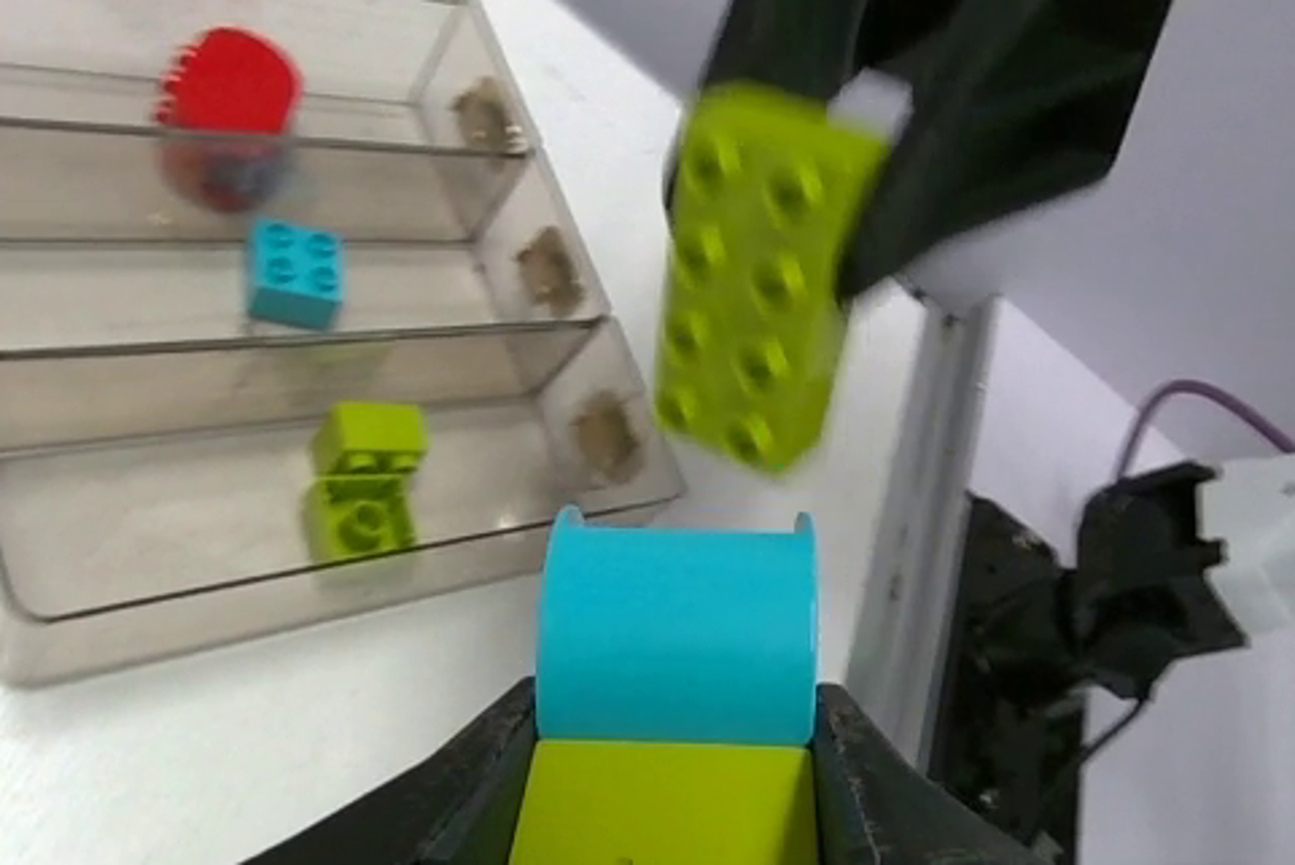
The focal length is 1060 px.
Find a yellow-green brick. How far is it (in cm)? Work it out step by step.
Location: (755, 268)
Edge pixels: (716, 448), (793, 99)
Span in pixels = √((793 - 716)² + (448 - 99)²) = 357 px
True span ≈ 6.3 cm
Distance = focal length · true span / span in pixels = 1060 · 6.3 / 357 = 18.7 cm
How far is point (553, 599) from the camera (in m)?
0.121
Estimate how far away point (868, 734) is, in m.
0.120
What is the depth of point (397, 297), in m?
0.448
